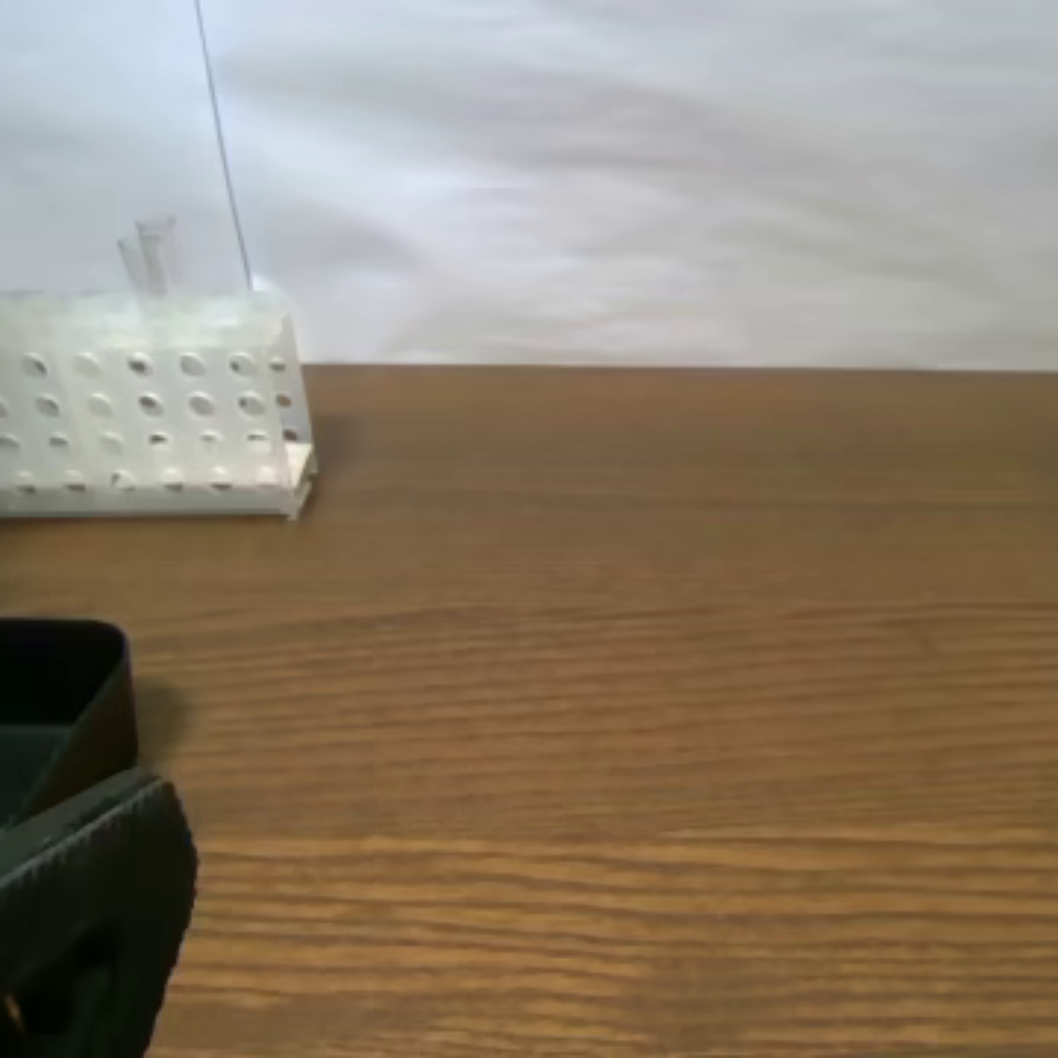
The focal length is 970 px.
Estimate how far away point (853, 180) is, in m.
0.57
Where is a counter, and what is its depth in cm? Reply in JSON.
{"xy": [891, 648], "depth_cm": 39.2}
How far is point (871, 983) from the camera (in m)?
0.27
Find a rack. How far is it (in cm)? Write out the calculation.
Pixel: (83, 439)
Edge pixels: (73, 295), (78, 515)
Apparent size = sqrt((78 - 73)^2 + (515 - 295)^2) = 220 px
Physical size ≈ 10.1 cm
Depth = focal length * physical size / apparent size = 970 * 10.1 / 220 = 44.5 cm
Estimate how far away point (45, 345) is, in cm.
40.9
